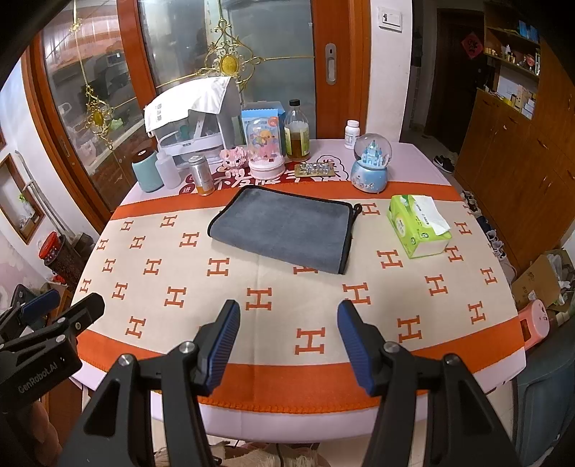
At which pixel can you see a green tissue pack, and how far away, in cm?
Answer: x=419, y=226, 38 centimeters
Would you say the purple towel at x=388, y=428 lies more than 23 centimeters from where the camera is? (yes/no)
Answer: I can't tell, because I don't see any purple towel.
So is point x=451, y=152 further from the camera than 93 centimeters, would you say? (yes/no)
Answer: yes
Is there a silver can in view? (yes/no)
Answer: yes
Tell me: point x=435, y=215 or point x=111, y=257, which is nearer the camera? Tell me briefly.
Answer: Point x=435, y=215, by the look of it.
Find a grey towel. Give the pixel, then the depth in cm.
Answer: x=284, y=230, 46 centimeters
